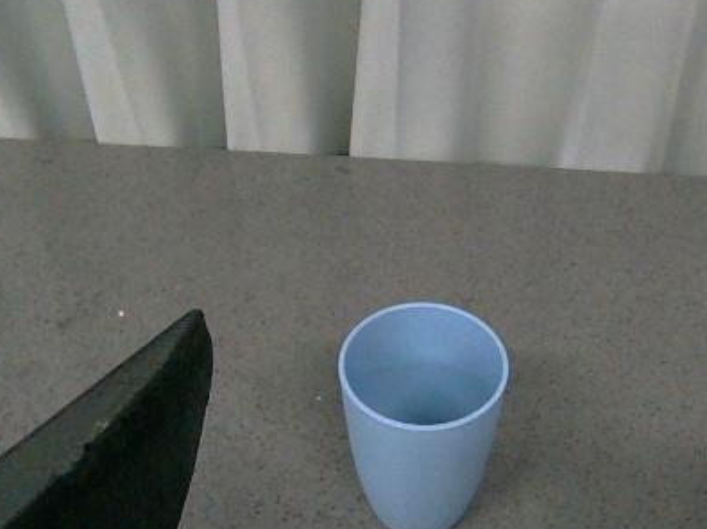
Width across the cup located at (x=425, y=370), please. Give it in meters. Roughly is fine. ~0.07 m
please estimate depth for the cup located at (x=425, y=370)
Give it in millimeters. ~388 mm
